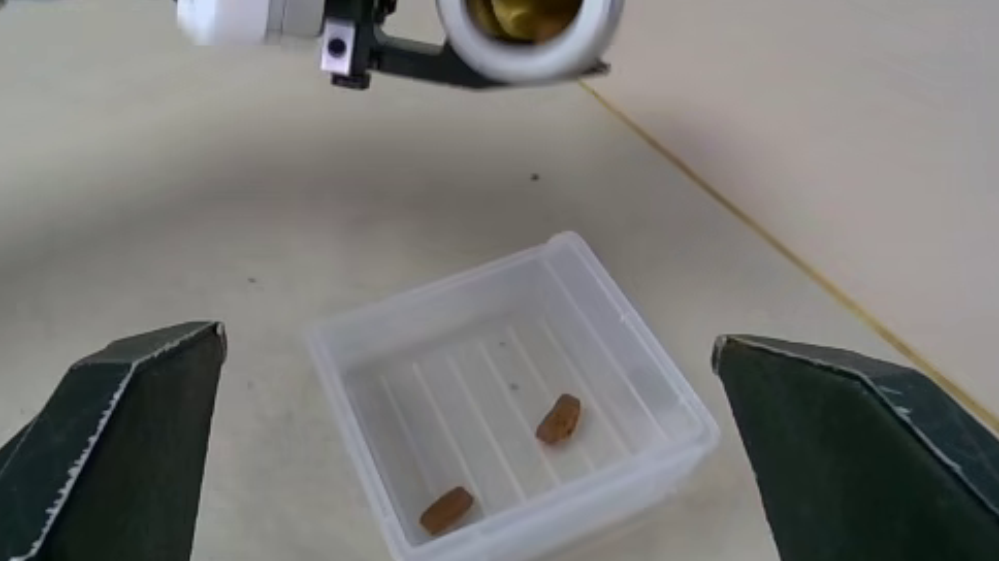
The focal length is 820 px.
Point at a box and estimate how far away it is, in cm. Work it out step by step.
Position in the image: (442, 378)
Edge pixels: (358, 469), (660, 345)
Apparent size = sqrt((660 - 358)^2 + (469 - 345)^2) = 326 px
True size ≈ 11.0 cm
Depth = focal length * true size / apparent size = 820 * 11.0 / 326 = 27.7 cm
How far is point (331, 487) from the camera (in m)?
0.277
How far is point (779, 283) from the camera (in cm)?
32.0
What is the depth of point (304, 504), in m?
0.273
